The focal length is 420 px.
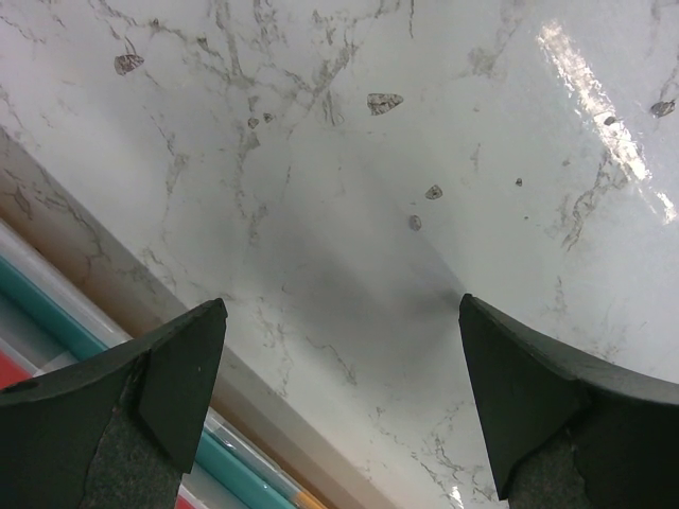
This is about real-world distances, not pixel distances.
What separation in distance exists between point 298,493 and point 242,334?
6.6 cm

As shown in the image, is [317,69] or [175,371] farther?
[317,69]

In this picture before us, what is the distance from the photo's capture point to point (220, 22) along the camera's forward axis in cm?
12.9

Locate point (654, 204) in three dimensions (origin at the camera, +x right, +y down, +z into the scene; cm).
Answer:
(9.9, -1.7, 13.2)

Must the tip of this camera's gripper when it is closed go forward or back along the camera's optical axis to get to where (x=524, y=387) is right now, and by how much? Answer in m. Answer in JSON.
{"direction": "back", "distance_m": 0.054}

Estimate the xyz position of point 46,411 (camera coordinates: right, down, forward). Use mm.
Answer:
(-44, 23, 60)

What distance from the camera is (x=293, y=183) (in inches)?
5.69

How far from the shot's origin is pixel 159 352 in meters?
0.096

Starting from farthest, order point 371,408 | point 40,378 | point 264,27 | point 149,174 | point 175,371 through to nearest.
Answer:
point 371,408 → point 149,174 → point 264,27 → point 175,371 → point 40,378

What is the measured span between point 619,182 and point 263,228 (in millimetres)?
120

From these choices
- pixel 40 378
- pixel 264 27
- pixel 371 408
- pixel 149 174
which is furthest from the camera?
pixel 371 408

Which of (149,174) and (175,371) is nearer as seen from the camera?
(175,371)

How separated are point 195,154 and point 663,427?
0.470 feet

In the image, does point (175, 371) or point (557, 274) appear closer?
point (175, 371)

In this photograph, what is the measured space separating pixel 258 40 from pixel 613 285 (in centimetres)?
14.4

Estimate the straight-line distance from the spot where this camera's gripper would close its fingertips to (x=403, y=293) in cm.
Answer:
2.4

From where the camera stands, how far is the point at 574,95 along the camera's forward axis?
124mm

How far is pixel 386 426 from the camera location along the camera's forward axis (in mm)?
179

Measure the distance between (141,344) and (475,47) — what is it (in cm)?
12.3

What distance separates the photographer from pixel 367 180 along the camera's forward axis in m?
0.141

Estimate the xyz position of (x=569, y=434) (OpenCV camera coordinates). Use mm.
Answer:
(42, 33, 77)

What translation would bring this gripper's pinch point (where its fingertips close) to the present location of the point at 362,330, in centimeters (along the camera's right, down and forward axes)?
(0.8, 1.0, 1.3)

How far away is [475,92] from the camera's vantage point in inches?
5.00

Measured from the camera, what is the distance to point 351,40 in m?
0.126

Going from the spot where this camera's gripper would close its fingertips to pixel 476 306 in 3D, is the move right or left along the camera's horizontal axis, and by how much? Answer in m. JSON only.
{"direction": "right", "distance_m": 0.043}

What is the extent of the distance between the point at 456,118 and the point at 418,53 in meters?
0.023

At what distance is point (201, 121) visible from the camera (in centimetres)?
14.1
